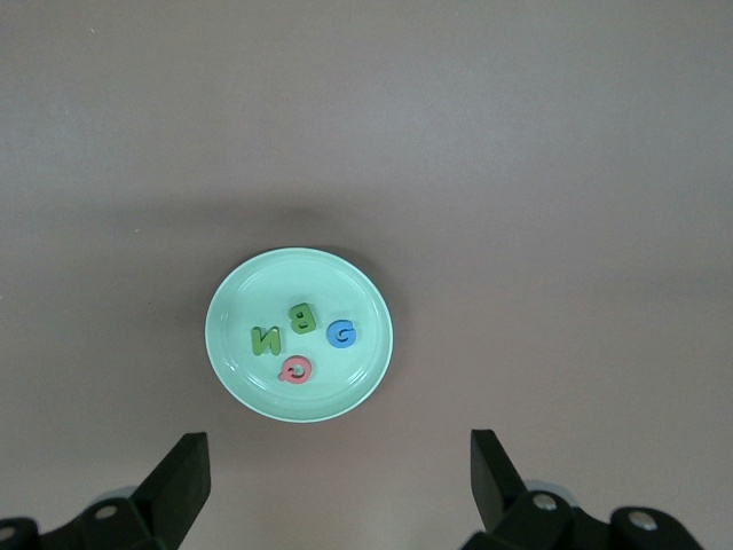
Question: the depth at the green plate seen at <229, 332>?
Answer: approximately 48.3 cm

Question: With the point at <473, 465> as zero, what's the depth of the point at <71, 321>?
Answer: approximately 33.9 cm

Question: whats closer to the camera the point at <494, 495> or the point at <111, 162>
Answer: the point at <494, 495>

